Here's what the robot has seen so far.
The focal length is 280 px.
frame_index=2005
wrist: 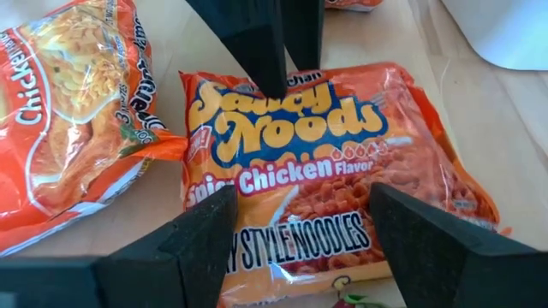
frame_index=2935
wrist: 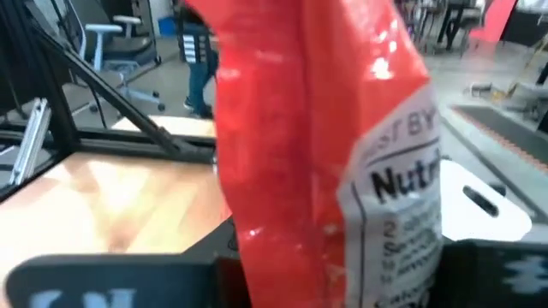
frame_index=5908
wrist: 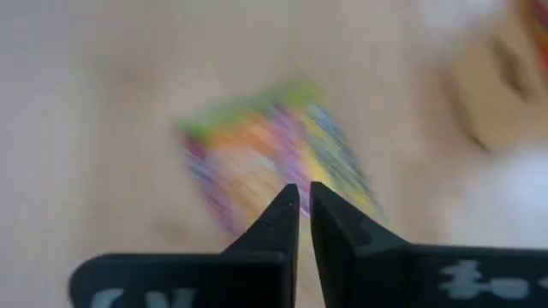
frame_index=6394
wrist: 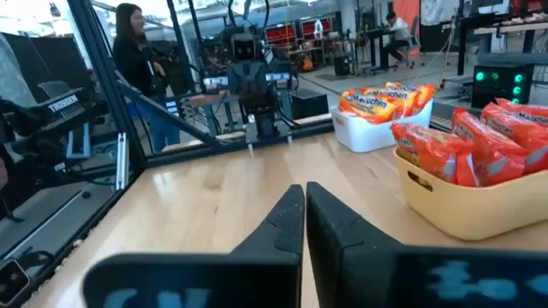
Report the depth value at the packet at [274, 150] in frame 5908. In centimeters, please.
About 21.9 centimetres.
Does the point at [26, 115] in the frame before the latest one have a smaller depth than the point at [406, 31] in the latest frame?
Yes.
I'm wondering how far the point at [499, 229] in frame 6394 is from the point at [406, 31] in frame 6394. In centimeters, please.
About 487.4 centimetres.
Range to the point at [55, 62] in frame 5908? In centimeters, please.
About 19.5 centimetres.
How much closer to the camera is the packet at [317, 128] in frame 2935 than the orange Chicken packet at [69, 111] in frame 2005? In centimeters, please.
6.5 centimetres.
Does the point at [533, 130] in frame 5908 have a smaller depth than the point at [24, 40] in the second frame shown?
Yes.
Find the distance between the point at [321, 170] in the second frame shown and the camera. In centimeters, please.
About 5.5 centimetres.
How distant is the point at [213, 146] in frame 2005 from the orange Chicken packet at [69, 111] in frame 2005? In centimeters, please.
About 6.5 centimetres.
